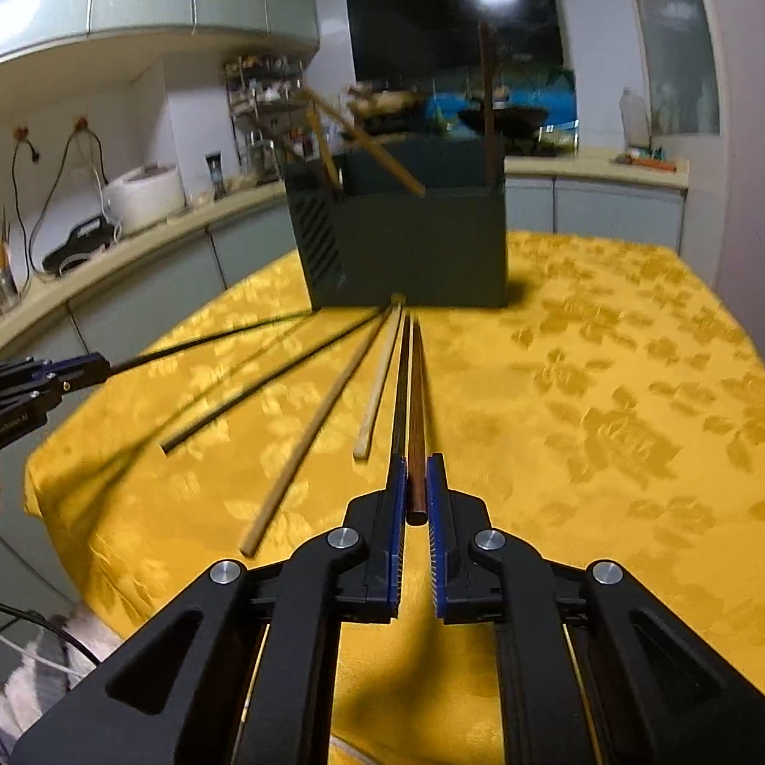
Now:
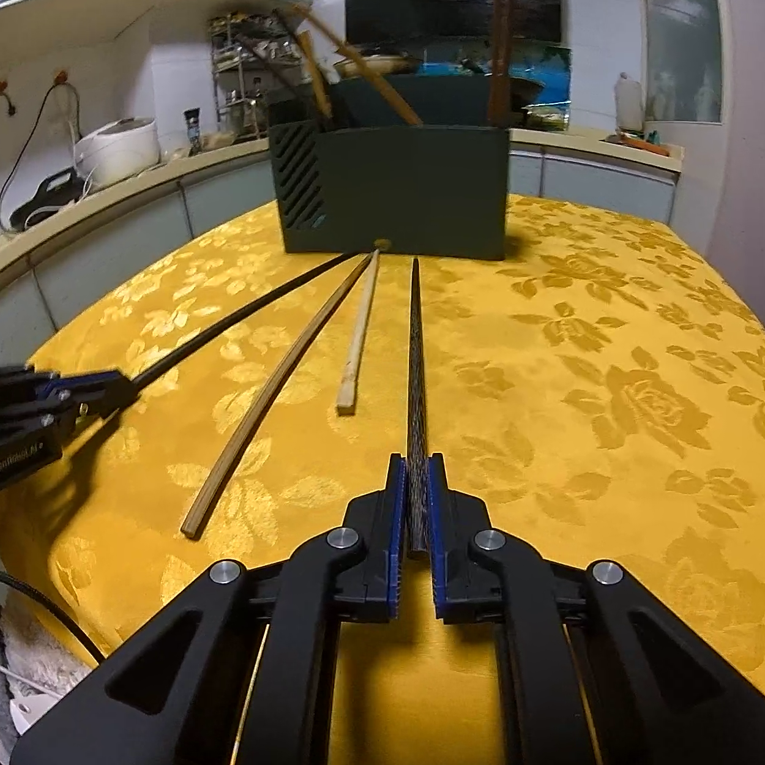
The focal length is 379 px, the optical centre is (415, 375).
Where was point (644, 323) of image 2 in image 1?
[631, 362]
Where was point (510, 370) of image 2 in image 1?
[502, 418]
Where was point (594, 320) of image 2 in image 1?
[583, 364]
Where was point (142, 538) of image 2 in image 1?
[207, 559]
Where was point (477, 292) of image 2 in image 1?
[480, 343]
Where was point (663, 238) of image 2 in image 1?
[666, 264]
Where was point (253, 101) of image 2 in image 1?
[271, 143]
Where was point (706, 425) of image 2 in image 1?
[676, 456]
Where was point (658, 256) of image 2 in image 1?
[657, 286]
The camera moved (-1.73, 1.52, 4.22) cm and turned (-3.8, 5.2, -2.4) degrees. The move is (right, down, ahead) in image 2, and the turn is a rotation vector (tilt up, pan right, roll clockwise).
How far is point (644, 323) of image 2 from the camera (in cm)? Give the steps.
Match in image 1: (631, 362)
Lens distortion: too large to triangulate
Depth ≈ 22.6 cm
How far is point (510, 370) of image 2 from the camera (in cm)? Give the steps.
Match in image 1: (502, 418)
Lens distortion: small
Corrected for the turn = (502, 418) rotated by (3.8, -5.2, 2.4) degrees = (465, 395)
Shift in x = 465 - 510 = -45 px
Pixels from centre = 465 - 415 = 50 px
Depth = (focal length × move right - pixels from centre × move ahead) / shift = (379 × (-1.73) - 50 × 4.22) / (-45) = (-655.67 - 211) / (-45) = -866.67 / (-45) = 19.3 cm
